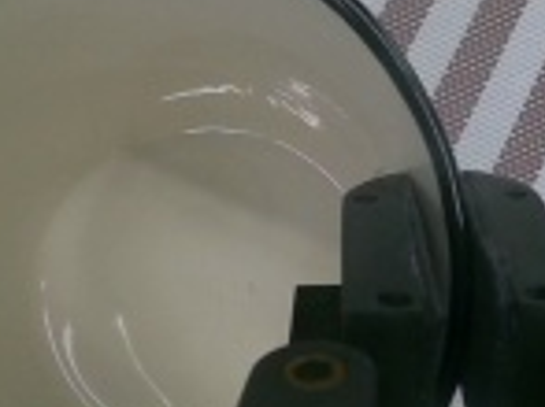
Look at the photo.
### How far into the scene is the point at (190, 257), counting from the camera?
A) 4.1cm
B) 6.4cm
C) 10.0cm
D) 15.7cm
D

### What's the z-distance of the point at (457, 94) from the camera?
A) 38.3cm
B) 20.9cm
B

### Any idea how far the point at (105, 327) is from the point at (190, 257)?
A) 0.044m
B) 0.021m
B

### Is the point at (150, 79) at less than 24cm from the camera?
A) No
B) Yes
B

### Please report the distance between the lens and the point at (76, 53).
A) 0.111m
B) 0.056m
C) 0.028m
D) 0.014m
A

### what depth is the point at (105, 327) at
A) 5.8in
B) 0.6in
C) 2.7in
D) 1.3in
A

